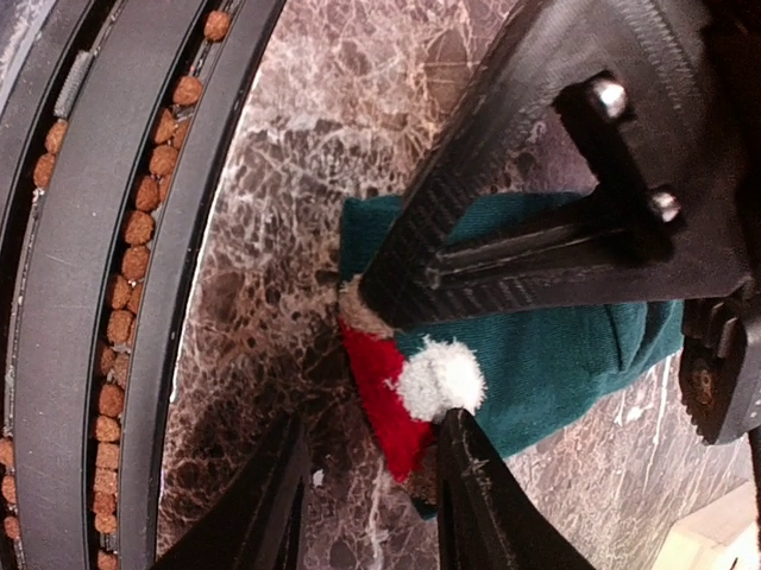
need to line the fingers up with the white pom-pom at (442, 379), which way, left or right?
right
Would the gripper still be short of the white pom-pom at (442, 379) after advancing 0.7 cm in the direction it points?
yes
